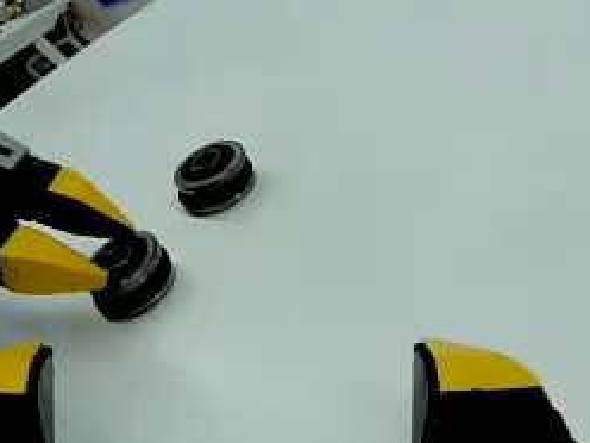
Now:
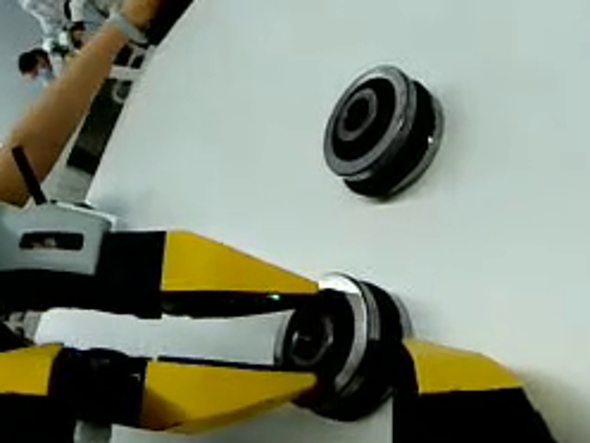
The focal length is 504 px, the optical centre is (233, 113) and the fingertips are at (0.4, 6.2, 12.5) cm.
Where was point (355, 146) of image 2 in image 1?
[193, 174]
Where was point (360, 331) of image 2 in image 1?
[144, 264]
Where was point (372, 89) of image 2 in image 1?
[221, 149]
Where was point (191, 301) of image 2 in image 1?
[61, 206]
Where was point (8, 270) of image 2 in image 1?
out of view
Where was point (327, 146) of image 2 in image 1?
[180, 168]
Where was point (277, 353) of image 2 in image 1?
[94, 255]
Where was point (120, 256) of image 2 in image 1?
[27, 166]
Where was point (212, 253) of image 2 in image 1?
[84, 185]
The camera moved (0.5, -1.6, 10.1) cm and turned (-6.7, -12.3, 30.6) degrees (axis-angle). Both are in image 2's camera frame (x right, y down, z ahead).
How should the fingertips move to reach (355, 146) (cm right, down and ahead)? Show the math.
In image 1: (193, 174)
Lens distortion: small
With the camera's turn undone = (193, 174) rotated by (6.7, 12.3, -30.6) degrees = (318, 101)
Shift in y = 101 - 146 = -45 px
Pixels from centre = 101 - 113 = -12 px
Depth = (focal length * move down - pixels from centre * move ahead) / shift = (504 * (-1.6) - (-12) * 10.1) / (-45) = (-806.4 - (-121.2)) / (-45) = -685.2 / (-45) = 15.2 cm
Right of the camera = (x - centre x) * depth / focal length = (355 - 233) * 15.2 / 504 = 3.7 cm
Down from the camera = (y - centre y) * depth / focal length = (146 - 113) * 15.2 / 504 = 1.0 cm
From the fingertips = (right, down, depth) - fingertips = (3.7, 1.0, 15.2) - (0.4, 6.2, 12.5) = (3.3, -5.2, 2.7) cm
Between the fingers? no
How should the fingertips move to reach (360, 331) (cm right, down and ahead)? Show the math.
In image 1: (144, 264)
Lens distortion: significant, but it mostly cancels in the depth
With the camera's turn undone = (144, 264) rotated by (6.7, 12.3, -30.6) degrees = (321, 200)
Shift in y = 200 - 331 = -131 px
Pixels from centre = 200 - 113 = 87 px
Depth = (focal length * move down - pixels from centre * move ahead) / shift = (504 * (-1.6) - 87 * 10.1) / (-131) = (-806.4 - 878.7) / (-131) = -1685.1 / (-131) = 12.9 cm
Right of the camera: about 3.5 cm
Down from the camera: about 6.1 cm
From the fingertips = (right, down, depth) - fingertips = (3.5, 6.1, 12.9) - (0.4, 6.2, 12.5) = (3.1, -0.1, 0.4) cm
Between the fingers? maybe
